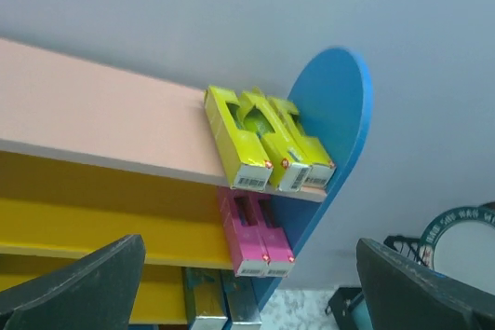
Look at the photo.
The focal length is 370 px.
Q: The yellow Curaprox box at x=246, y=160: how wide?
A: About 4.3 cm across.
